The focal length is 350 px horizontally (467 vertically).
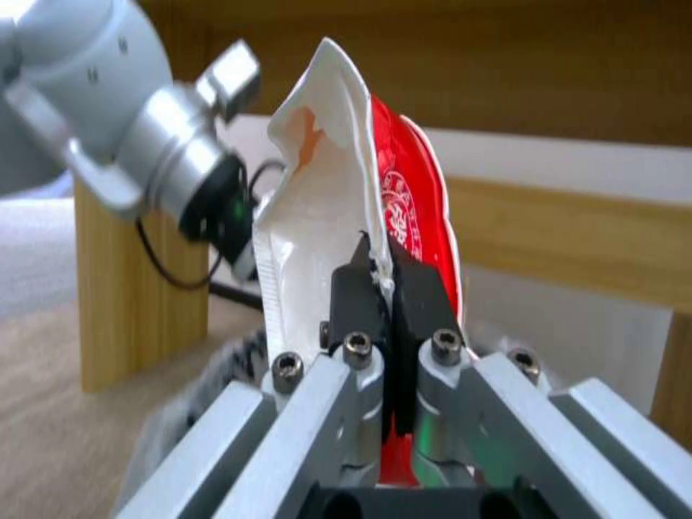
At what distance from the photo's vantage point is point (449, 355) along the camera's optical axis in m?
0.092

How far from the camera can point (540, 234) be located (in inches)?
17.55

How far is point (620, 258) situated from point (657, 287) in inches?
1.72

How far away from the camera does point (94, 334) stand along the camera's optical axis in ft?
2.709

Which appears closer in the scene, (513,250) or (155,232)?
(513,250)

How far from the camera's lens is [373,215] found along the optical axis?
0.130 metres

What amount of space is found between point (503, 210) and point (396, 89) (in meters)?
0.352

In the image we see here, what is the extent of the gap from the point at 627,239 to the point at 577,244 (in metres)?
0.051

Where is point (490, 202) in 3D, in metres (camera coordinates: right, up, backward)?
(0.193, 0.057, -0.466)

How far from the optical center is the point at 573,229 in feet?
1.411

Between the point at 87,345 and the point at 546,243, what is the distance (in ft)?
3.146

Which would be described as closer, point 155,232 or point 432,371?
point 432,371

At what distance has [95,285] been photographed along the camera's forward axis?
0.817m

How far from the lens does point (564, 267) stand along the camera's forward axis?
43.8 centimetres

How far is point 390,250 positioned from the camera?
13.1 centimetres

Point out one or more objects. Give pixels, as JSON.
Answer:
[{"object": "red-white crushed cup", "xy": [339, 195]}]

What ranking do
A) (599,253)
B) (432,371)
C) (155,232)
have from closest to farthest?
(432,371) < (599,253) < (155,232)

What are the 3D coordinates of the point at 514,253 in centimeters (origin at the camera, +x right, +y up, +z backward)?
(22.2, 0.6, -46.0)
